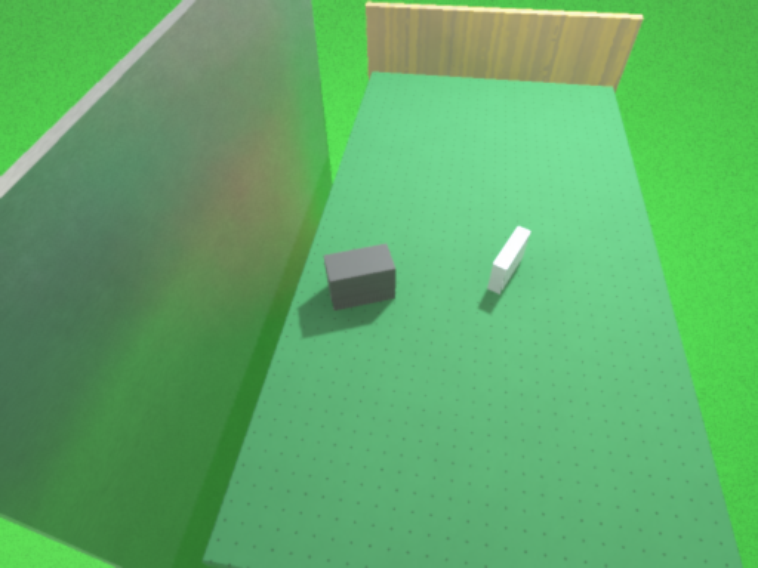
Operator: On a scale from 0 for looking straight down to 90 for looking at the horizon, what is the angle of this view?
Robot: 40 deg.
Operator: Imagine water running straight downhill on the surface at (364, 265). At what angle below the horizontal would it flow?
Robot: 1 deg.
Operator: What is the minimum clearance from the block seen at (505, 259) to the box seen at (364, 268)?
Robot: 16 centimetres.
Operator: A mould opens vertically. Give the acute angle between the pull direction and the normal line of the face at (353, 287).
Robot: 90 deg.
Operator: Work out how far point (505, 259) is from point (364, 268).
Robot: 23 centimetres.
